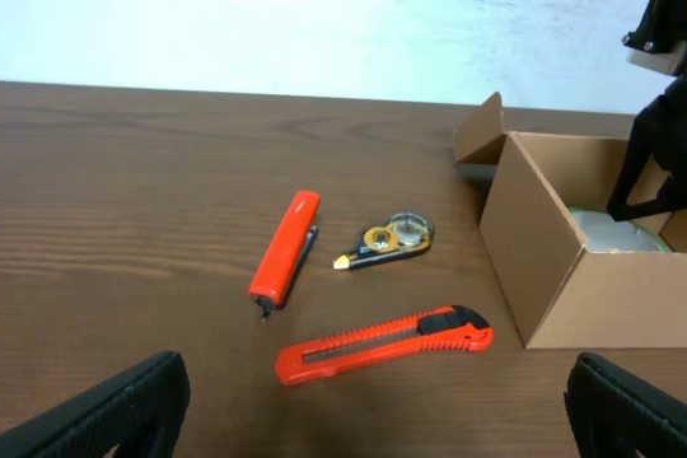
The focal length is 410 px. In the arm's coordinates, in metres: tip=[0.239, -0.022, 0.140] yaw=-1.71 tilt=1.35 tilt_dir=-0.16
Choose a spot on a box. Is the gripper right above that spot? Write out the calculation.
Box: at (686, 298)
Spot straight below the gripper: below the picture
Offset right in the picture ≈ 0.203 m
Offset up in the picture ≈ 0.119 m
Picture right, in the arm's axes = (cos(yaw), sin(yaw)) = (cos(-1.71), sin(-1.71)) = (-0.139, -0.990)
Picture up, in the arm's axes = (-sin(yaw), cos(yaw)) = (0.990, -0.139)
Move = offset right × picture right + offset up × picture up = 0.203 × (-0.139, -0.990) + 0.119 × (0.990, -0.139) = (0.090, -0.218) m
New position = tip + move = (0.239, -0.022) + (0.090, -0.218) = (0.329, -0.240) m
Length of the move = √(0.090² + (-0.218)²) = 0.236 m
Lined up (within 0.02 m)? 0.236 ≥ 0.02, so no
